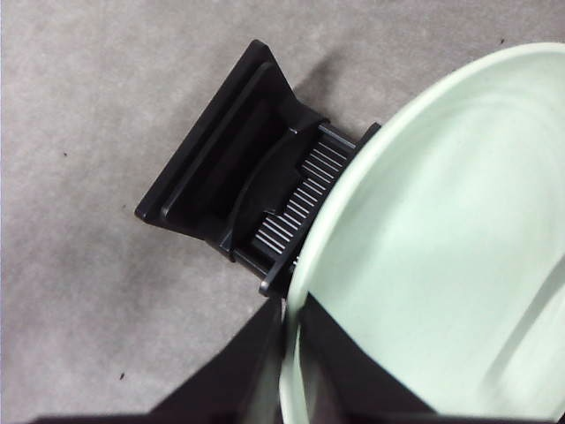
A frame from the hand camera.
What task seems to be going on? Possibly placing a plate in a rack.
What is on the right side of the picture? It is a pale green round plate or shallow dish.
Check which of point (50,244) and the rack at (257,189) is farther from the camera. Point (50,244)
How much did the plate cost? Can't tell from the photo.
